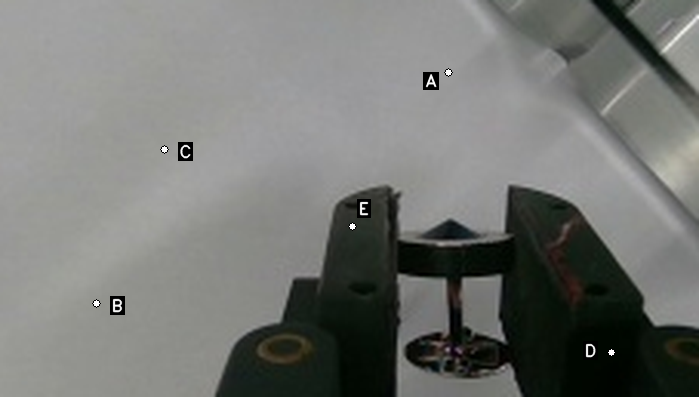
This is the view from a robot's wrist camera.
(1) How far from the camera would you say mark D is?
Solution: About 7.2 centimeters
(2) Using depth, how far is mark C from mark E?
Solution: About 6.0 centimeters
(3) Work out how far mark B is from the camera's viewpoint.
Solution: About 13.8 centimeters
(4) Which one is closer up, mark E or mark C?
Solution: Mark E
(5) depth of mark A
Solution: About 12.9 centimeters
